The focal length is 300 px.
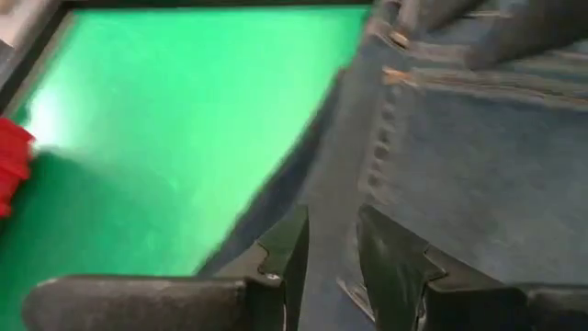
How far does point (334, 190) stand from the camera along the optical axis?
18.5 cm

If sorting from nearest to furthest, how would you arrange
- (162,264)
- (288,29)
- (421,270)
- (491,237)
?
1. (421,270)
2. (491,237)
3. (162,264)
4. (288,29)

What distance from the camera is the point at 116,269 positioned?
0.708ft

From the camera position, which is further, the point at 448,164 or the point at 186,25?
the point at 186,25

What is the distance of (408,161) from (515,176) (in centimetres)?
5.6

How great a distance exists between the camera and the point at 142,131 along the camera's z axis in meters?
0.267

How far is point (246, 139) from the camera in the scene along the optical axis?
24.8cm

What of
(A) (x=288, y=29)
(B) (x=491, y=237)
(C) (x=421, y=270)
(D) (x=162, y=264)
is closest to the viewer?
(C) (x=421, y=270)

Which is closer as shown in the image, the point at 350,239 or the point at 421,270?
the point at 421,270

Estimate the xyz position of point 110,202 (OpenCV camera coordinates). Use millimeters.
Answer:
(-151, 28, 240)

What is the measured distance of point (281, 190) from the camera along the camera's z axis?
199 mm

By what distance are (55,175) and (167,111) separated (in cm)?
11.1

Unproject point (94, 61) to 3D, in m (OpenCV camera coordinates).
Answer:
(-0.219, -0.116, 0.318)

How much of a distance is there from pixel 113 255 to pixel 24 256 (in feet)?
0.241

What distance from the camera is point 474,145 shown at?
0.568 feet

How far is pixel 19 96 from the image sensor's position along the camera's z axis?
0.313 m

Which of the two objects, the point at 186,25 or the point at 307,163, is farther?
the point at 186,25

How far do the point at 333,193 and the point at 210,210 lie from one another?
98 mm

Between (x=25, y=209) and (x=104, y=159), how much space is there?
2.89 inches

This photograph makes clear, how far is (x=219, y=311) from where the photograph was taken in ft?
0.117

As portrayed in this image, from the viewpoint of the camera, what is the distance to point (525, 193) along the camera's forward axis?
0.157 metres

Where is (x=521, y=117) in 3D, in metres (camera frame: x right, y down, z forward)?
(0.129, -0.029, 0.169)
